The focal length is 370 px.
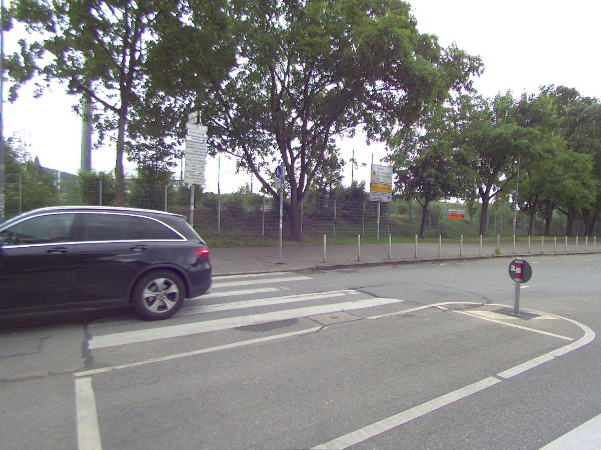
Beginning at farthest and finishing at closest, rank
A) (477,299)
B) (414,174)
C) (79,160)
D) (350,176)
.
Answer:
(350,176), (414,174), (79,160), (477,299)

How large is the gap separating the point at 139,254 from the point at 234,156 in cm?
1782

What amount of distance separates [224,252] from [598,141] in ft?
145

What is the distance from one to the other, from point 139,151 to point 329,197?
39.5 feet

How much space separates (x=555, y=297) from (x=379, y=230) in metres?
17.9

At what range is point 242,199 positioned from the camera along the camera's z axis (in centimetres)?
1856

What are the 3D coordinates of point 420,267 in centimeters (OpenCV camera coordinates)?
(394, 135, 1201)

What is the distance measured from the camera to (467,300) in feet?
23.7

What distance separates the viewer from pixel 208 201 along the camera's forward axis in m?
20.6

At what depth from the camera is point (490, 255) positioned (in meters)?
16.8

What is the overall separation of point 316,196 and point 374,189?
4.43m

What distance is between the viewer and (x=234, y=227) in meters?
19.0

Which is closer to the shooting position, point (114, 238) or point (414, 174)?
point (114, 238)

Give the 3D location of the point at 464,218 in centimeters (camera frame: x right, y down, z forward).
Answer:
(1695, -60, 3791)

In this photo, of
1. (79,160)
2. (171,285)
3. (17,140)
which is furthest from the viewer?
(79,160)

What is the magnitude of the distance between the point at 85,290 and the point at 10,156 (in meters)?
14.1

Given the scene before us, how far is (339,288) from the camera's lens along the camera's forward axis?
827 cm

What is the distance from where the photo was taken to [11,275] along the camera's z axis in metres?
4.63

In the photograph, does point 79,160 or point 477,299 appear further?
point 79,160

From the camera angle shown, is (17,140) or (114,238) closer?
(114,238)

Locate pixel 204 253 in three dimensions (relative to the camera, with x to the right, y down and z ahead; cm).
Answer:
(-161, 46, 621)

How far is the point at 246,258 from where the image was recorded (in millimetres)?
12330

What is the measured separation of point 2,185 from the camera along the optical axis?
527 inches
